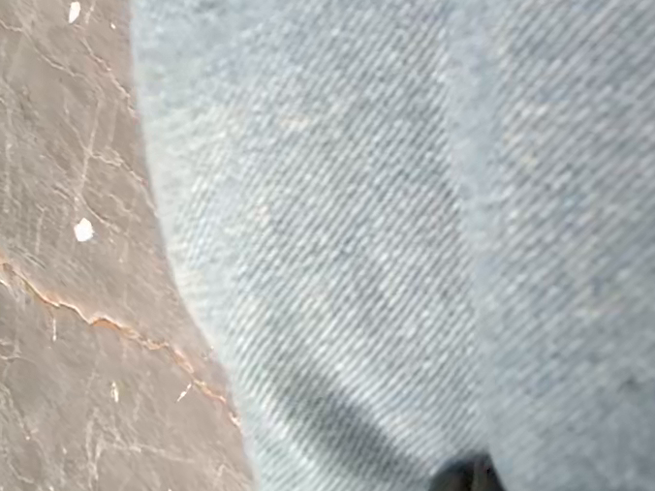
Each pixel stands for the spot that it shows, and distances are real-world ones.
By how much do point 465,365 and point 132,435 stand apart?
186 mm

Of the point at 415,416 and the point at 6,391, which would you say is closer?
the point at 415,416

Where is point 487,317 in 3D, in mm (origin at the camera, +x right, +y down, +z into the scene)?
(22, 9, 85)

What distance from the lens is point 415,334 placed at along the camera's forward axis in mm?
98

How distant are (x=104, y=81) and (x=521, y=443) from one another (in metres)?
0.182

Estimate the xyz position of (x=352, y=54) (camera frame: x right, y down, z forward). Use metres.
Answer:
(0.004, -0.023, 0.083)

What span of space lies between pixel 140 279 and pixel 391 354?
149 millimetres

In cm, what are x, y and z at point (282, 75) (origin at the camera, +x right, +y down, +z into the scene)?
(-0.5, -2.2, 8.9)

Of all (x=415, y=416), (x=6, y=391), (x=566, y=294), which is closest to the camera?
(x=566, y=294)

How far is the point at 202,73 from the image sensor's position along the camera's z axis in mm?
97

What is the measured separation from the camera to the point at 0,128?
10.75 inches

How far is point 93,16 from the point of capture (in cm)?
21.9

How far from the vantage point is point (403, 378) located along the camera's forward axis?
0.101m

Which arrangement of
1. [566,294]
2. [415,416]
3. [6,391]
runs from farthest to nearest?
[6,391]
[415,416]
[566,294]

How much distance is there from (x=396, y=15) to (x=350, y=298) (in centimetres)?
4.1

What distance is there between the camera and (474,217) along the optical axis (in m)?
0.082

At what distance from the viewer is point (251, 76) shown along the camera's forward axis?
0.302 feet

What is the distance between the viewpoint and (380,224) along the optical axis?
0.094 meters

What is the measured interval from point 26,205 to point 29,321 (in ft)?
0.145

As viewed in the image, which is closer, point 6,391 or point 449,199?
point 449,199

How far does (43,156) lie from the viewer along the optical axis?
0.840 ft

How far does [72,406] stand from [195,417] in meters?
0.072
